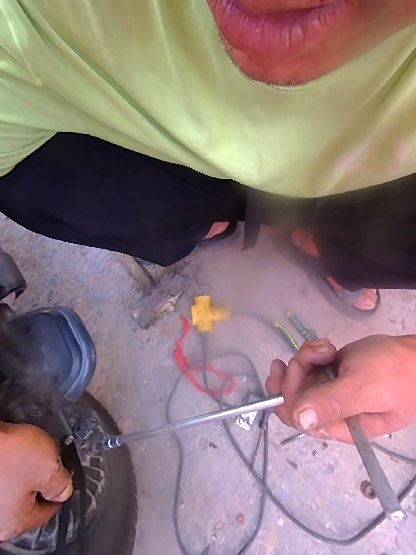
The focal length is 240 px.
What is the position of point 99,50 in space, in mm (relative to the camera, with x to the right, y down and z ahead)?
(-73, -152, 160)

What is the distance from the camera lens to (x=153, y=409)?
0.507m

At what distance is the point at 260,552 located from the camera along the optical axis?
16.68 inches

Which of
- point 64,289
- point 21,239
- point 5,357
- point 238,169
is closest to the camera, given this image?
point 238,169

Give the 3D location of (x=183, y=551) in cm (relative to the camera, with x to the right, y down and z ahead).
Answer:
(-4.3, 48.5, 42.3)

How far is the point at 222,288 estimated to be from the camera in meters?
0.600

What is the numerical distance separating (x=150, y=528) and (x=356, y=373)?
51.9cm

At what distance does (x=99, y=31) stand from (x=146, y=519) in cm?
67.6

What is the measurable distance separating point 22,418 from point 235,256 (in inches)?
19.54

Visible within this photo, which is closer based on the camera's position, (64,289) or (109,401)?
(109,401)

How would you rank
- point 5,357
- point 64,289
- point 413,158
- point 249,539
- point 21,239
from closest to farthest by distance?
point 413,158 → point 5,357 → point 249,539 → point 64,289 → point 21,239

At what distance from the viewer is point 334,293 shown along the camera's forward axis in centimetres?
54.8

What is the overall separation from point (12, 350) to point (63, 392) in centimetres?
9.3

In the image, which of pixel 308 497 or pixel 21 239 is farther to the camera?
pixel 21 239

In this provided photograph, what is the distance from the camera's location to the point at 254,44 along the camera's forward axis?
0.079 meters

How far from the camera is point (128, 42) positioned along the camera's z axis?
163 millimetres

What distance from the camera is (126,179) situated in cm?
33.8

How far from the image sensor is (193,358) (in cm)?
53.2

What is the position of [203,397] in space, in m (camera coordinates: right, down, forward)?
(-0.009, 0.260, 0.516)

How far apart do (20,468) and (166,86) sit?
0.338 m

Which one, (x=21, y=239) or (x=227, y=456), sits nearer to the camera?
(x=227, y=456)

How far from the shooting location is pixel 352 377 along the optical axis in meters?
0.172

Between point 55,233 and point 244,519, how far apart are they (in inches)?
22.72
